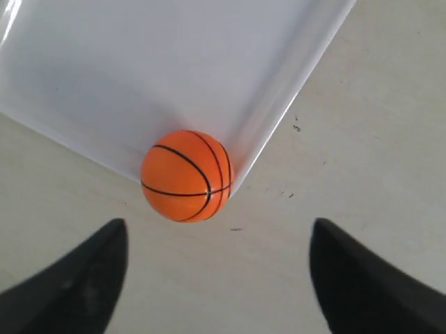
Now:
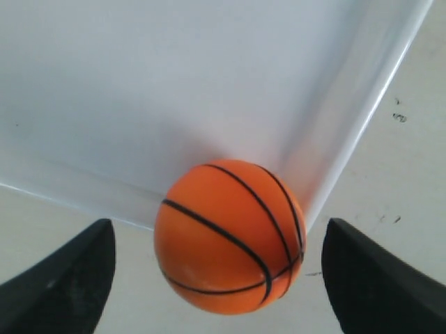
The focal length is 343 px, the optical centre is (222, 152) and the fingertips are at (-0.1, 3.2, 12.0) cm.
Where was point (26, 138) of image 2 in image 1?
[58, 100]
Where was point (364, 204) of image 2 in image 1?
[272, 182]
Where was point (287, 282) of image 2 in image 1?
[219, 200]
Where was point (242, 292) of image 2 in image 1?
[193, 198]
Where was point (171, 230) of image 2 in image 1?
[157, 160]
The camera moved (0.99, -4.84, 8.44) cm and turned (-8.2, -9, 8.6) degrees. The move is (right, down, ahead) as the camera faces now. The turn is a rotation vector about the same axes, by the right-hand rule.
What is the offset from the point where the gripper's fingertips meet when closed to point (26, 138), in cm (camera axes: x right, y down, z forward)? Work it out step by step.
In image 1: (58, 100)
Lens distortion: small
Corrected for the turn = (58, 100) rotated by (8.2, 9, -8.6) degrees = (107, 74)
Parallax in x = 107 − 26 = 81 px
Pixels from centre = 107 − 222 = -115 px
Depth = (focal length × move right − pixels from centre × move ahead) / parallax = (343 × 0.99 − (-115) × 8.44) / 81 = (339.57 − (-970.6)) / 81 = 1310.17 / 81 = 16.2 cm
Right of the camera = (x − centre x) × depth / focal length = (26 − 222) × 16.2 / 343 = -9.3 cm
Down from the camera = (y − centre y) × depth / focal length = (138 − 152) × 16.2 / 343 = -0.7 cm
Offset = (right, down, depth) − fingertips = (-9.3, -0.7, 16.2) − (-0.1, 3.2, 12.0) = (-9.2, -3.9, 4.2) cm
Between the fingers? no
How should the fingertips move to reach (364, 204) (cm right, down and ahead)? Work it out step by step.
In image 1: (272, 182)
Lens distortion: small
Corrected for the turn = (272, 182) rotated by (8.2, 9, -8.6) degrees = (329, 121)
Parallax in y = 121 − 204 = -83 px
Pixels from centre = 121 − 152 = -31 px
Depth = (focal length × move down − pixels from centre × move ahead) / parallax = (343 × (-4.84) − (-31) × 8.44) / (-83) = (-1660.12 − (-261.64)) / (-83) = -1398.48 / (-83) = 16.8 cm
Right of the camera = (x − centre x) × depth / focal length = (364 − 222) × 16.8 / 343 = 7.0 cm
Down from the camera = (y − centre y) × depth / focal length = (204 − 152) × 16.8 / 343 = 2.5 cm
Offset = (right, down, depth) − fingertips = (7.0, 2.5, 16.8) − (-0.1, 3.2, 12.0) = (7.1, -0.7, 4.8) cm
Between the fingers? no
